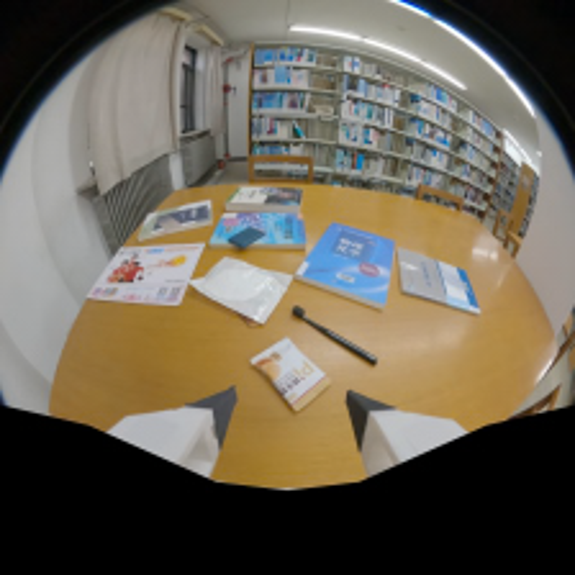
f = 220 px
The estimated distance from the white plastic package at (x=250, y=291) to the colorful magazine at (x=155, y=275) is 256 mm.
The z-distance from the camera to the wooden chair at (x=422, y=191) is 1012 mm.
